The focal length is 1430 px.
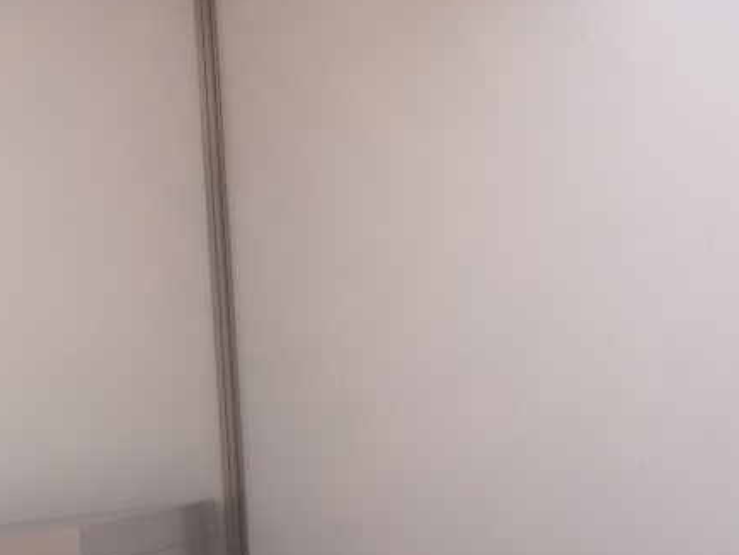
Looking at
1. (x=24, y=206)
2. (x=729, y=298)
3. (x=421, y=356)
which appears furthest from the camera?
(x=421, y=356)

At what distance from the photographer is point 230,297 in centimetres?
454

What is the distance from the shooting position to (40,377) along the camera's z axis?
371cm

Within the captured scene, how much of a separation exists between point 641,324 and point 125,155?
4.47ft

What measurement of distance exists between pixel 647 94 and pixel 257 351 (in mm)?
1297

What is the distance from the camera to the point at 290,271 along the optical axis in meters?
4.49

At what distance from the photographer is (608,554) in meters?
4.12

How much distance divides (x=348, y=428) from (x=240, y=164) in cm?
82

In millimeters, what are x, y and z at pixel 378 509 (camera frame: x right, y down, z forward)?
(45, 652, 4361)

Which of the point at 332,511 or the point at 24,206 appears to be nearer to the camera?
the point at 24,206

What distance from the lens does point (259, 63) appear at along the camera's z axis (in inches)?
180

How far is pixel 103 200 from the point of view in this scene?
401 centimetres

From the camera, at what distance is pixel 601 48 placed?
4.21 m

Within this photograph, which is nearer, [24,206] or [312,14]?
[24,206]

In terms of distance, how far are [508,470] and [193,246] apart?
104 cm

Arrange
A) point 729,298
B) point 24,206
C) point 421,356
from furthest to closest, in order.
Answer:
point 421,356 → point 729,298 → point 24,206

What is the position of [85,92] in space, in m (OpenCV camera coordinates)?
(-0.63, -0.45, 3.98)

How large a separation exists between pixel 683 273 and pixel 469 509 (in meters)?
0.88

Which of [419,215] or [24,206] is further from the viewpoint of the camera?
[419,215]

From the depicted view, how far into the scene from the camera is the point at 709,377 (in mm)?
4047

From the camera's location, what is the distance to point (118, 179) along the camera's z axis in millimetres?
4077

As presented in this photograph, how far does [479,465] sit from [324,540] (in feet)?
1.53

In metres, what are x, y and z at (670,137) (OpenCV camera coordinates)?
(0.79, -0.40, 4.13)
